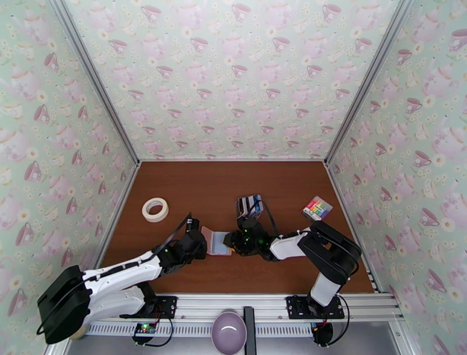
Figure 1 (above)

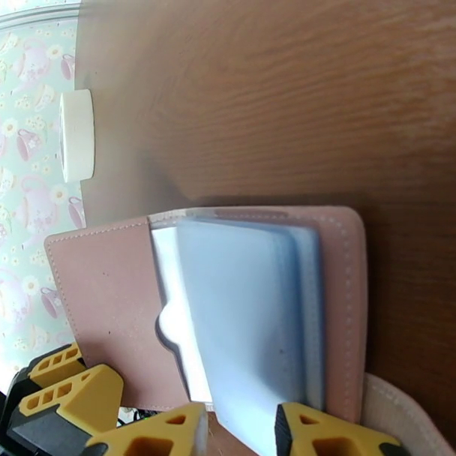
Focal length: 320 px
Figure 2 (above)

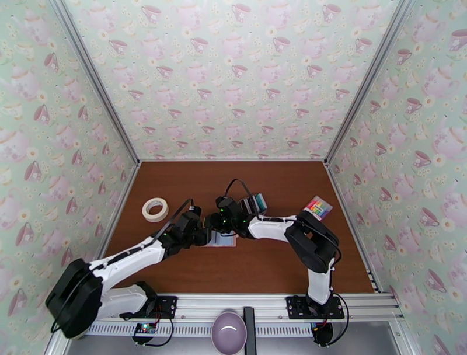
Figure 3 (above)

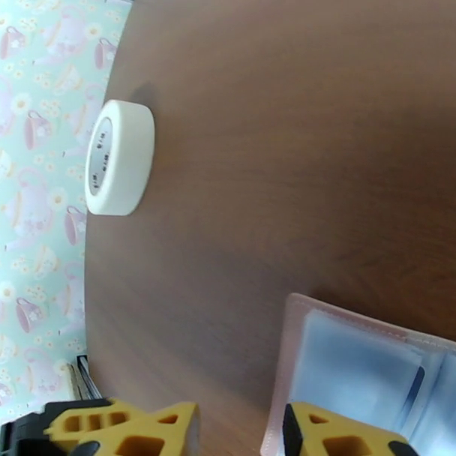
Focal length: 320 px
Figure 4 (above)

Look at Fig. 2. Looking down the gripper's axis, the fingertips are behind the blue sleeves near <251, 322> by 0.4 inches.
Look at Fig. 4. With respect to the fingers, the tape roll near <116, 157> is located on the left.
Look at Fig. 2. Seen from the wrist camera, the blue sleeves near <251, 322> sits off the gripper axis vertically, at 1.0 inches up.
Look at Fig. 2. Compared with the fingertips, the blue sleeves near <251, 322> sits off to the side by 0.1 inches left.
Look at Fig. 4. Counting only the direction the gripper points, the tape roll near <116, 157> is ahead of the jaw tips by 7.4 inches.
